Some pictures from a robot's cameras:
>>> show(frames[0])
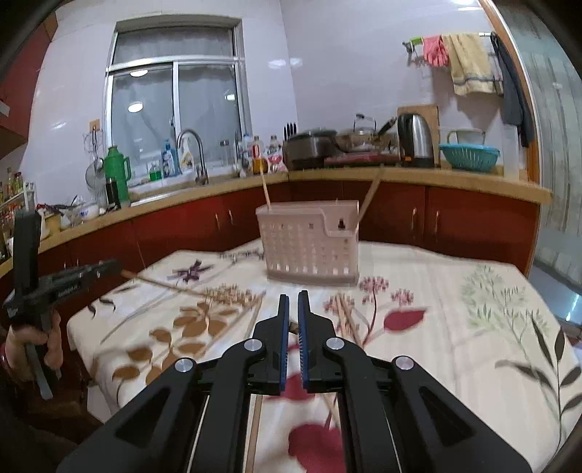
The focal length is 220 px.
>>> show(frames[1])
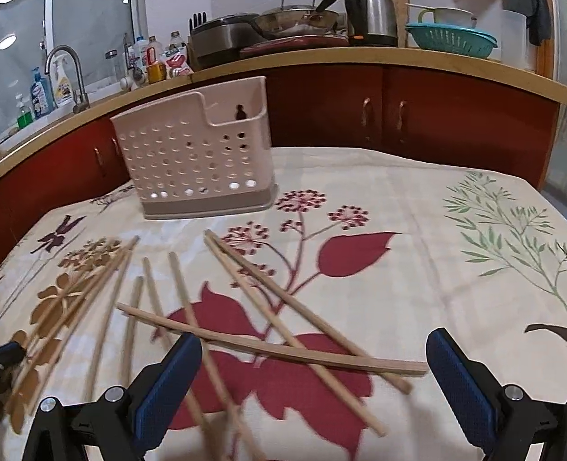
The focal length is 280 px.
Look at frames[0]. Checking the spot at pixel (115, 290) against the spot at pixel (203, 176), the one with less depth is the spot at pixel (115, 290).
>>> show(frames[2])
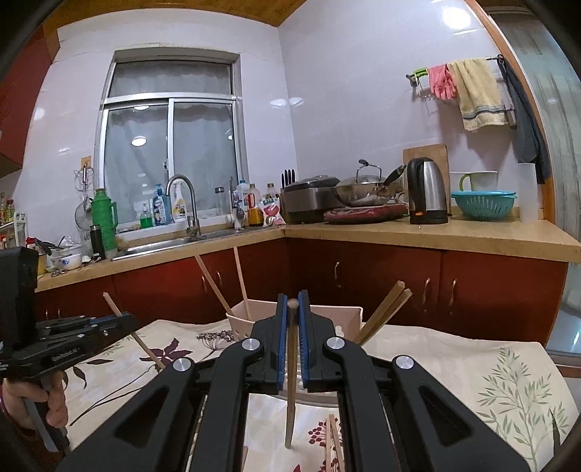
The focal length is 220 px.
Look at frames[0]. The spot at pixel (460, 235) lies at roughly 0.527m from the camera.
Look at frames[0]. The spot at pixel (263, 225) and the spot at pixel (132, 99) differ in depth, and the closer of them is the spot at pixel (263, 225).
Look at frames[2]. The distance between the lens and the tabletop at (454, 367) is 0.265m.
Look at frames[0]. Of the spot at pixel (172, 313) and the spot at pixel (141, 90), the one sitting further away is the spot at pixel (141, 90).
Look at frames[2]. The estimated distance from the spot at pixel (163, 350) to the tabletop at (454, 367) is 0.609m.
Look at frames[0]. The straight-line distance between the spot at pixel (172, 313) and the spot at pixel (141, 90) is 1.732m.
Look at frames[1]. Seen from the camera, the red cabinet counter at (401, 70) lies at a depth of 0.473m.
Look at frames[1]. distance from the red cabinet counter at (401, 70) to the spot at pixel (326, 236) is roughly 0.447m
